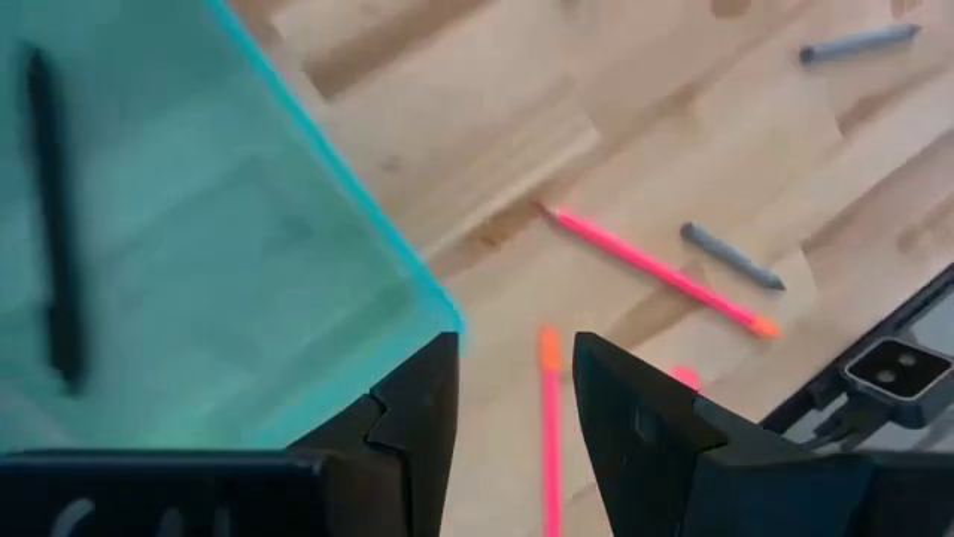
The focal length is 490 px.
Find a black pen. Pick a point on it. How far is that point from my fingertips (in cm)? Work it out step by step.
Where the fingertips would meet: pixel (525, 357), depth ≈ 11.0 cm
Black pen: pixel (54, 224), depth ≈ 20.2 cm
Forward = object depth - fingertip depth = 20.2 - 11.0 = 9.2 cm
Right of the fingertips ≈ -19.0 cm
Down from the fingertips ≈ -3.9 cm
Total distance = √(forward² + right² + down²) = √(9.2² + (-19.0)² + (-3.9)²) = 21.5 cm
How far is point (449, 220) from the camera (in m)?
0.25
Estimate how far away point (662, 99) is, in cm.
27.0
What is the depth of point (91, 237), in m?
0.21
